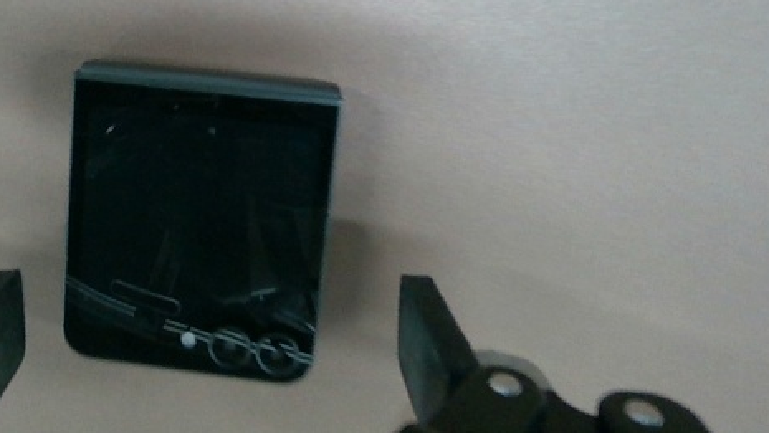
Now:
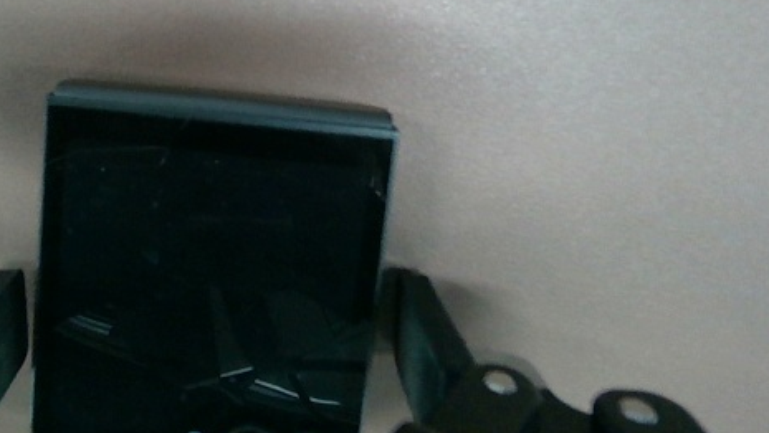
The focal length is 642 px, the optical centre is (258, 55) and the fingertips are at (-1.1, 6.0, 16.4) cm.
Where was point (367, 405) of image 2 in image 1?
[323, 320]
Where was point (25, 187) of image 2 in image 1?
[56, 146]
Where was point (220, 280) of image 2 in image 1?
[203, 215]
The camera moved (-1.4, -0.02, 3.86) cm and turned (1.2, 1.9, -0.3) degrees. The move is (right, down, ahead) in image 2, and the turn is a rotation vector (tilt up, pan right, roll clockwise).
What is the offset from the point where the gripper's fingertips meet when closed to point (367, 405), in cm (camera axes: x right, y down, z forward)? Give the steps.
In image 1: (323, 320)
Lens distortion: small
Corrected for the turn = (323, 320) rotated by (-1.2, -1.9, 0.3) degrees = (301, 335)
Shift in y = 335 - 405 = -70 px
Pixels from centre = 335 - 55 = 280 px
Depth = (focal length * move down - pixels from centre * move ahead) / shift = (642 * (-0.02) - 280 * 3.86) / (-70) = (-12.84 - 1080.8) / (-70) = -1093.64 / (-70) = 15.6 cm
Right of the camera = (x - centre x) * depth / focal length = (367 - 258) * 15.6 / 642 = 2.6 cm
Down from the camera = (y - centre y) * depth / focal length = (405 - 55) * 15.6 / 642 = 8.5 cm
From the fingertips = (right, down, depth) - fingertips = (2.6, 8.5, 15.6) - (-1.1, 6.0, 16.4) = (3.7, 2.5, -0.8) cm
If I closed now, would that point be between the fingertips? no
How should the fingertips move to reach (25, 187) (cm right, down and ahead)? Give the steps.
In image 1: (56, 146)
Lens distortion: small
Corrected for the turn = (56, 146) rotated by (-1.2, -1.9, 0.3) degrees = (31, 160)
Shift in y = 160 - 187 = -27 px
Pixels from centre = 160 - 55 = 105 px
Depth = (focal length * move down - pixels from centre * move ahead) / shift = (642 * (-0.02) - 105 * 3.86) / (-27) = (-12.84 - 405.3) / (-27) = -418.14 / (-27) = 15.5 cm
Right of the camera = (x - centre x) * depth / focal length = (25 - 258) * 15.5 / 642 = -5.6 cm
Down from the camera = (y - centre y) * depth / focal length = (187 - 55) * 15.5 / 642 = 3.2 cm
From the fingertips = (right, down, depth) - fingertips = (-5.6, 3.2, 15.5) - (-1.1, 6.0, 16.4) = (-4.5, -2.8, -0.9) cm
If I closed now, would that point be between the fingertips? no
